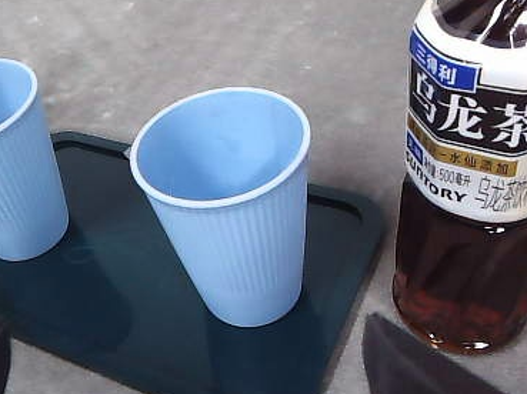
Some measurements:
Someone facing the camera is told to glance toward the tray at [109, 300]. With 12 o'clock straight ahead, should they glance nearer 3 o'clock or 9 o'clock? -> 3 o'clock
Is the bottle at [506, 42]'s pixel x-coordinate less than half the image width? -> no
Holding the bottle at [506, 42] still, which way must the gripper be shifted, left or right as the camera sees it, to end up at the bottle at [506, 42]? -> right
